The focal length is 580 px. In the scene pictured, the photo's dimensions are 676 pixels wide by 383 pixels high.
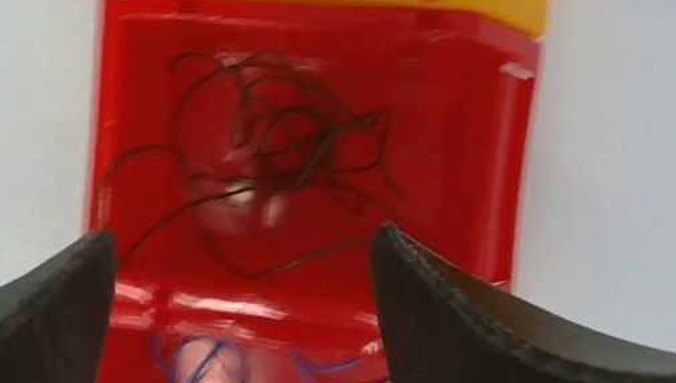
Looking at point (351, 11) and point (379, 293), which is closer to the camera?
point (379, 293)

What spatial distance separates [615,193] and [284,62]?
0.171 meters

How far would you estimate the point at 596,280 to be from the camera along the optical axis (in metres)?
0.304

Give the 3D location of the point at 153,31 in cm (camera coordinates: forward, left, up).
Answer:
(21.9, 7.3, 6.4)

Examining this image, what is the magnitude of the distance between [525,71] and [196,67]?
0.152 meters

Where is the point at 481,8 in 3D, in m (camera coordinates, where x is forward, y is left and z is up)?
(0.214, -0.050, 0.066)

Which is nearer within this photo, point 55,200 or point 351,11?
point 351,11

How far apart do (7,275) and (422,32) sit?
0.829 ft

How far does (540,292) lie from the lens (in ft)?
0.998

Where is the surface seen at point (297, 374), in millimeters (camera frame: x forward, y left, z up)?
(303, 22, -95)

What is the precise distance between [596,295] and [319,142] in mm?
154

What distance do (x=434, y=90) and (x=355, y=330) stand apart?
0.415 ft

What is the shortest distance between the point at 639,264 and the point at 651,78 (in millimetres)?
89

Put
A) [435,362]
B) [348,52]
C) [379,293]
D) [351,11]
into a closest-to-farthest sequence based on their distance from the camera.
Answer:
[435,362], [379,293], [351,11], [348,52]

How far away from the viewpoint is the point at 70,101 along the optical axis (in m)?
0.289

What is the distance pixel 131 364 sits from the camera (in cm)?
26.3

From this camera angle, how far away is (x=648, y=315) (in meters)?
0.306

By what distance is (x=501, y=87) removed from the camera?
25.2 cm

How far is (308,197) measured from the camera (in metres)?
0.293

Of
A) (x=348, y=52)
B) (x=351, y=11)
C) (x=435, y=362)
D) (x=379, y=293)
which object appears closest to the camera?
(x=435, y=362)

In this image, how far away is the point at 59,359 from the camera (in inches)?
3.86

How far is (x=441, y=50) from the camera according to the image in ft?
0.770

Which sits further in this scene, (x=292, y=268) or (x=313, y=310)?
(x=292, y=268)
